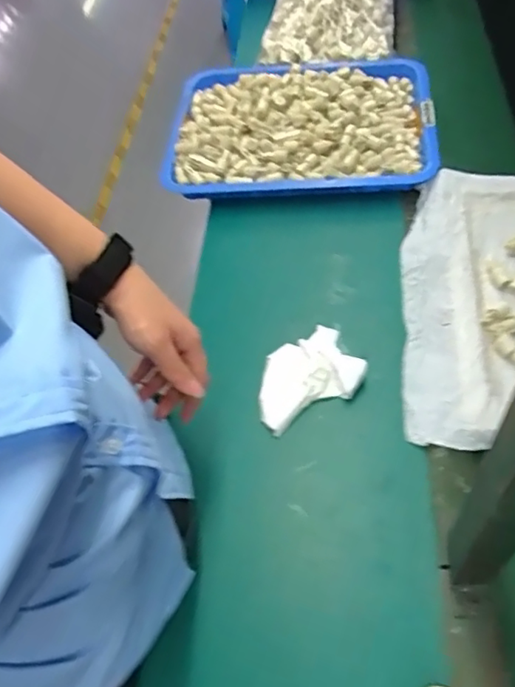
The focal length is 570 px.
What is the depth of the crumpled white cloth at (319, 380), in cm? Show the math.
Edges: (261, 421), (366, 361)
Real size ~ 14.6 cm
Apparent size = sqrt((366 - 261)**2 + (421 - 361)**2) = 121 px
Depth = focal length * real size / apparent size = 570 * 14.6 / 121 = 68.8 cm
